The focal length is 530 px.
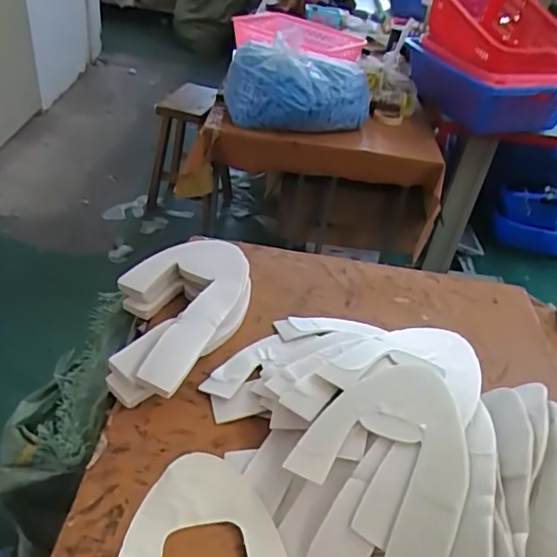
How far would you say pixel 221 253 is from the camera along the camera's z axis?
918mm

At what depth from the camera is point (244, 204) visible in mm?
2272

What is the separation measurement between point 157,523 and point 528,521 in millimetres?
389

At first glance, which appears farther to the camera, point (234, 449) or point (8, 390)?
point (8, 390)

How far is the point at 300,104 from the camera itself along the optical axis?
1.322m

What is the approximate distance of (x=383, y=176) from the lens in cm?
142.1

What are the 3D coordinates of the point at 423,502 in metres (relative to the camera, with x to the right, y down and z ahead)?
(0.149, 0.230, 0.547)

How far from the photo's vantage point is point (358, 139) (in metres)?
1.396

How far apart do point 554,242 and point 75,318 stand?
1826mm

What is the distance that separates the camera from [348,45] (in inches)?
58.33

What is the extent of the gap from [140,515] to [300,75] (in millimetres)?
1039

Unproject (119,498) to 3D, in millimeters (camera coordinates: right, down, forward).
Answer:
(-186, 257, 623)

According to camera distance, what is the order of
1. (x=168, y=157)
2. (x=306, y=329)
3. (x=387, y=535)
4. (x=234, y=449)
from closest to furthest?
1. (x=387, y=535)
2. (x=234, y=449)
3. (x=306, y=329)
4. (x=168, y=157)

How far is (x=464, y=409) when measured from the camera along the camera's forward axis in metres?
0.616

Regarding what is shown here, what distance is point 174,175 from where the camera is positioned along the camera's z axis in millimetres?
2086

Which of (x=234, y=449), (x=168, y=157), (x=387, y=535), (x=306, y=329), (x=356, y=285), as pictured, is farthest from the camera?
(x=168, y=157)

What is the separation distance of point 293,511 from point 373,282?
50.3cm

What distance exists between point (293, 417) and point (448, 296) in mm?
449

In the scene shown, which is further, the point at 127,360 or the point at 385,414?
the point at 127,360

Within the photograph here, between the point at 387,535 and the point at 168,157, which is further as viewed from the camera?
the point at 168,157

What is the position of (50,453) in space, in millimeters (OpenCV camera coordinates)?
(-306, 235, 716)

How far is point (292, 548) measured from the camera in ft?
1.910

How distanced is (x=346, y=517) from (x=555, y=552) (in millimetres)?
200
